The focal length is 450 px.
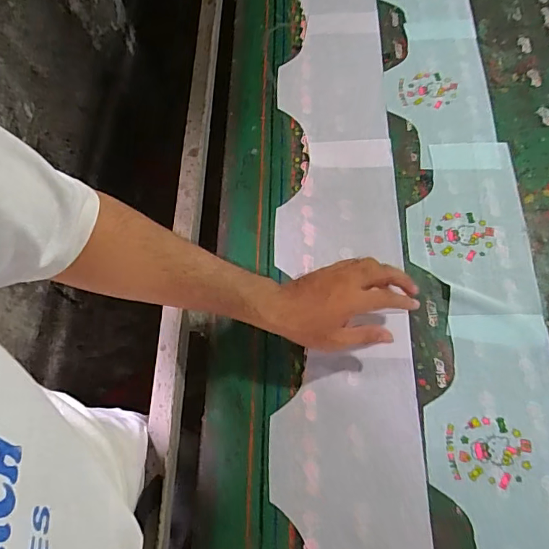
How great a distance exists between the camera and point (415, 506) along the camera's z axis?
1.551 ft

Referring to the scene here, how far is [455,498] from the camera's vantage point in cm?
48.3

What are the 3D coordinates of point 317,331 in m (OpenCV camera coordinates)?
(0.046, 0.062, 0.484)

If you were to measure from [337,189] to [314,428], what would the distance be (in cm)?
33.0

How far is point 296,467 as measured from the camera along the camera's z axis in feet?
1.651

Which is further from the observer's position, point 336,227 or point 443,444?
point 336,227

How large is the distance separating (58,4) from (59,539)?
1411mm

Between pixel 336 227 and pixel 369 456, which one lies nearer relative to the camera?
pixel 369 456

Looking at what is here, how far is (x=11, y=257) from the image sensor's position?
1.062 ft

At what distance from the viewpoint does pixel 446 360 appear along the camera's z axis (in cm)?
54.4

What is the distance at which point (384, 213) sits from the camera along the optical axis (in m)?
0.623

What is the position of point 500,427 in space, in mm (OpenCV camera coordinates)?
(255, 172, 509)

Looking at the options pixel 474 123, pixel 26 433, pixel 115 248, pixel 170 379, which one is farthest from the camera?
pixel 474 123

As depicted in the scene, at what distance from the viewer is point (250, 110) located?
2.362ft

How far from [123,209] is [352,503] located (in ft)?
1.249

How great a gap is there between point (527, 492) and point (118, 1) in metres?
1.719

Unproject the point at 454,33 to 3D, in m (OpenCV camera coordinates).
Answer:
(0.306, -0.409, 0.766)

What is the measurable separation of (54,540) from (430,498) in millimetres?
373

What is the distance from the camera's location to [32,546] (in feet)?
0.834

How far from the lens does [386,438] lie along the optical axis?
0.512 metres

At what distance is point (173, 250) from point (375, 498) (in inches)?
13.22

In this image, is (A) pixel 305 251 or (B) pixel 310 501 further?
(A) pixel 305 251

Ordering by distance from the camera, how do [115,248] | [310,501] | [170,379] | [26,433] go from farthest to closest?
[170,379] > [310,501] > [115,248] > [26,433]
